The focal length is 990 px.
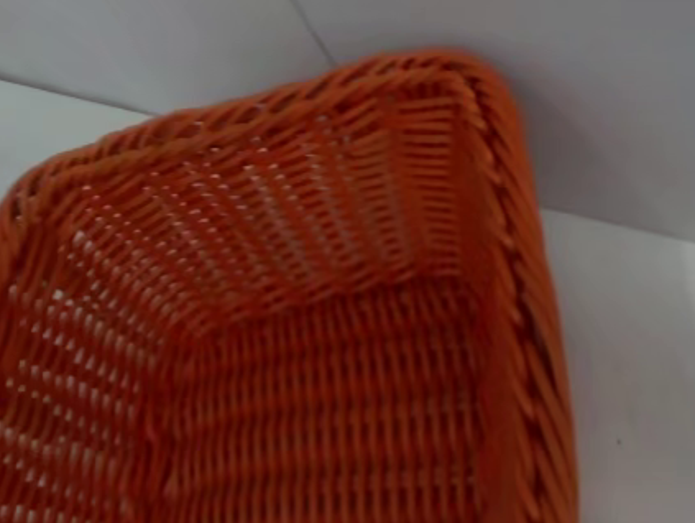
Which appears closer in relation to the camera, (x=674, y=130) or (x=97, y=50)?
(x=674, y=130)

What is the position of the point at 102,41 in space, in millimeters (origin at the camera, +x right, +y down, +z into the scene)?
(-127, -114, 509)

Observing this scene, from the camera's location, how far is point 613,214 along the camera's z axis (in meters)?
0.391

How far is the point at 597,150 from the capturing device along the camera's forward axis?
35.8 cm

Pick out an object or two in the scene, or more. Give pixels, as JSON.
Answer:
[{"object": "basket", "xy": [275, 380]}]

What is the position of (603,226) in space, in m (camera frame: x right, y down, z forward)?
(0.102, -0.014, 0.400)

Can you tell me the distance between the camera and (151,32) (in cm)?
46.6

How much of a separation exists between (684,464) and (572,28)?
0.153 meters

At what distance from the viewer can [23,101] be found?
0.629m

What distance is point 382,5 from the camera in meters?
0.346

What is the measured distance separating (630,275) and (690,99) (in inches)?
3.87

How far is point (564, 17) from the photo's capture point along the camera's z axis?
0.301m

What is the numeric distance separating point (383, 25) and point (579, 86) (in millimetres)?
74

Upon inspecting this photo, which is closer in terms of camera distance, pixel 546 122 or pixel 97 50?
pixel 546 122

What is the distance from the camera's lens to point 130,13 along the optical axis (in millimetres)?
460

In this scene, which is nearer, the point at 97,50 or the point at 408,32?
the point at 408,32

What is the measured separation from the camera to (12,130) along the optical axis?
61.7 cm

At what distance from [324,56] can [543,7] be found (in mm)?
117
